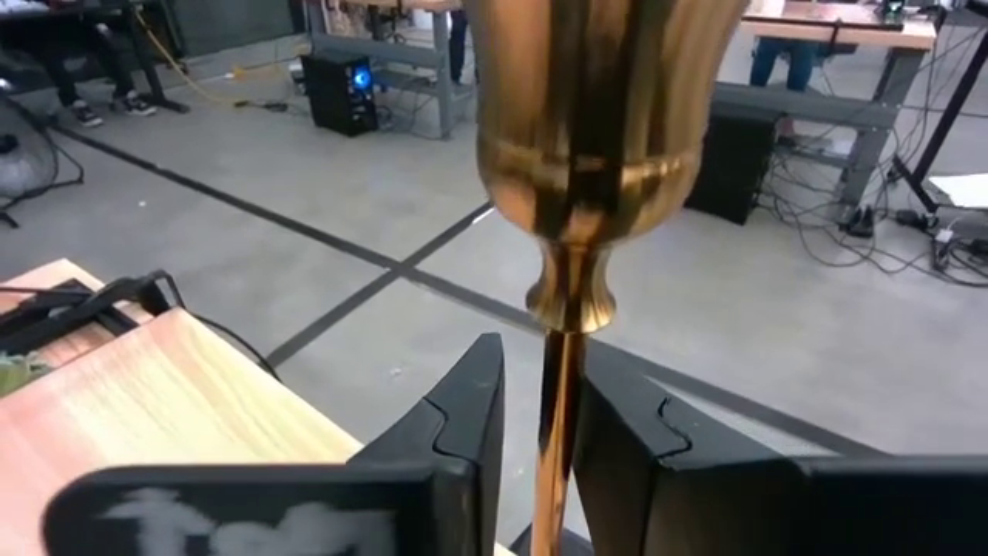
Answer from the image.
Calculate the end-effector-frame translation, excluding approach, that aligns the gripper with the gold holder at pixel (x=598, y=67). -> 1 mm to the right; 58 mm up
